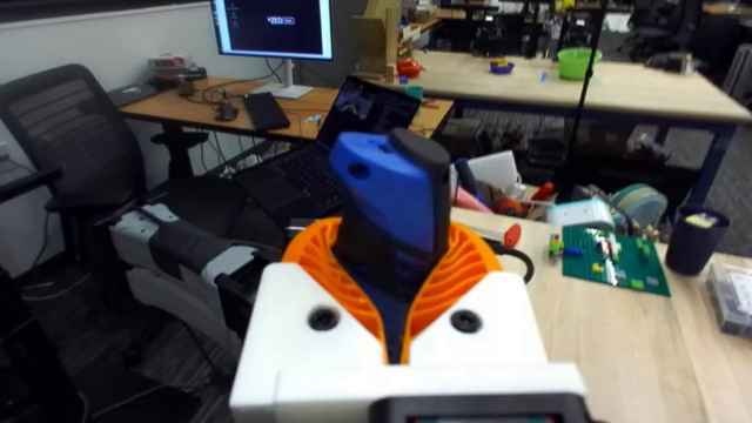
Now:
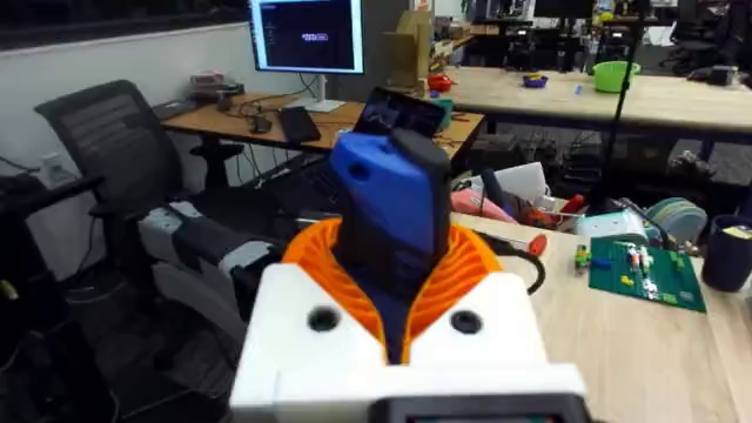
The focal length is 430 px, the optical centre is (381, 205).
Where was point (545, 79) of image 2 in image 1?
[512, 65]
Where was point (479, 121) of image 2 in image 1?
[449, 108]
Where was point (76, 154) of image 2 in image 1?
[27, 144]
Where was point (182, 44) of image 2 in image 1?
[138, 25]
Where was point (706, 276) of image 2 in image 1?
[670, 262]
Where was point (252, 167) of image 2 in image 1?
[217, 154]
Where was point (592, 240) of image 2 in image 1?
[564, 228]
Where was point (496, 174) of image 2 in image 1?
[469, 163]
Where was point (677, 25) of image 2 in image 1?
[634, 12]
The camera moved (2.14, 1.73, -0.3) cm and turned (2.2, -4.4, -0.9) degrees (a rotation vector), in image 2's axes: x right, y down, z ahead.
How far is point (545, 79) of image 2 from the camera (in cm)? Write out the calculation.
Same point in image 1: (512, 65)
Lens distortion: small
Corrected for the turn = (512, 65) rotated by (-2.2, 4.4, 0.9) degrees = (549, 82)
Disparity in x = 549 − 545 = 4 px, too small to triangulate
Estimated depth ≈ 236.4 cm
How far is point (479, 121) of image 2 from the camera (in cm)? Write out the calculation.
Same point in image 1: (449, 108)
Lens distortion: small
Corrected for the turn = (449, 108) rotated by (-2.2, 4.4, 0.9) degrees = (484, 125)
Disparity in x = 484 − 479 = 5 px, too small to triangulate
Estimated depth ≈ 183.4 cm
